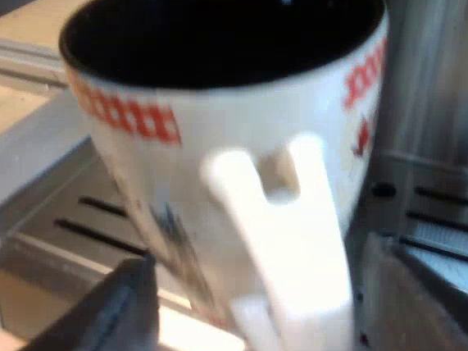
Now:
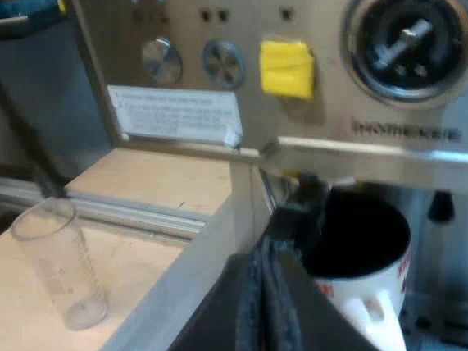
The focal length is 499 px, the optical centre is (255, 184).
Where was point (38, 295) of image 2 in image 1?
out of view
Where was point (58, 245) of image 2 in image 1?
out of view
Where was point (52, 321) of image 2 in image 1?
out of view
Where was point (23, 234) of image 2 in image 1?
out of view
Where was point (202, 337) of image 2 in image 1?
on the gripper
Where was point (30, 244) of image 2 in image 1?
out of view
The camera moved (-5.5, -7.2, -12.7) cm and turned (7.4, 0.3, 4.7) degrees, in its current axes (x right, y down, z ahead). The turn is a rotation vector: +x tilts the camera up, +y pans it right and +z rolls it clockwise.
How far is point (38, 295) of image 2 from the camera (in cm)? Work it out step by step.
Match in image 1: out of view, so can't triangulate
Estimated depth ≈ 52.8 cm
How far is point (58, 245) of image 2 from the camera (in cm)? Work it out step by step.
Match in image 1: out of view, so can't triangulate
Estimated depth ≈ 42.8 cm
